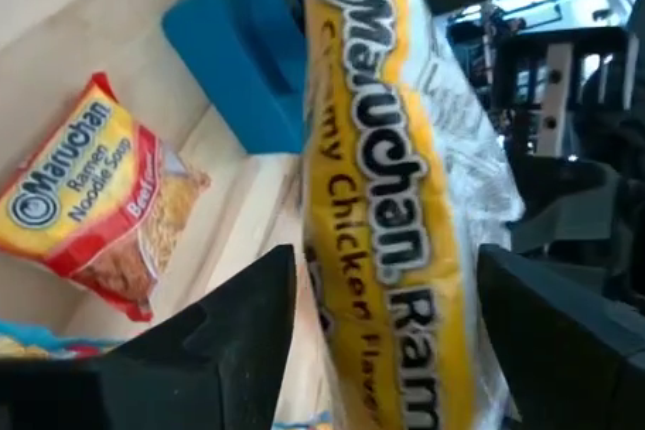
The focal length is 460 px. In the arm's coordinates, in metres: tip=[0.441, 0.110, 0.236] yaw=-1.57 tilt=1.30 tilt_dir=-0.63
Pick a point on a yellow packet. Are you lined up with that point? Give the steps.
Yellow packet: at (413, 200)
Going straight down, the gripper lands: left of the image
Offset right in the image: about -0.022 m, after correcting for the viewing angle (in raw pixels, the point is right of the landing spot)
Offset up in the image: about 0.002 m
Image right, in the arm's axes = (cos(yaw), sin(yaw)) = (cos(-1.57), sin(-1.57)) = (0.001, -1.000)
Image up, in the arm's axes = (-sin(yaw), cos(yaw)) = (1.000, 0.001)
Move = offset right * image right + offset up * image up = -0.022 * (0.001, -1.000) + 0.002 * (1.000, 0.001) = (0.002, 0.022) m
New position = tip + move = (0.441, 0.110) + (0.002, 0.022) = (0.443, 0.132) m
Length of the move = sqrt(0.002^2 + 0.022^2) = 0.022 m
Lined up (within 0.02 m)? 0.022 >= 0.02, so no
